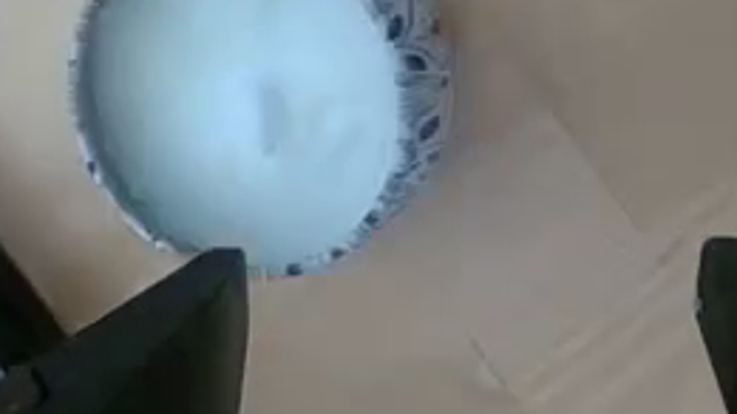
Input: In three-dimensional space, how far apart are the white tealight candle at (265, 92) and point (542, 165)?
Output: The distance from the white tealight candle at (265, 92) to point (542, 165) is 54 mm.
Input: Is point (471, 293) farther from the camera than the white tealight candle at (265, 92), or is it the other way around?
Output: Of point (471, 293) and the white tealight candle at (265, 92), the one with the larger depth is point (471, 293).
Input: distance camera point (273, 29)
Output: The range from the camera to point (273, 29) is 141 mm.
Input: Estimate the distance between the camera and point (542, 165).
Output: The range from the camera to point (542, 165) is 167 mm.
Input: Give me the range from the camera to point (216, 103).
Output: The camera depth at point (216, 103) is 148 mm.
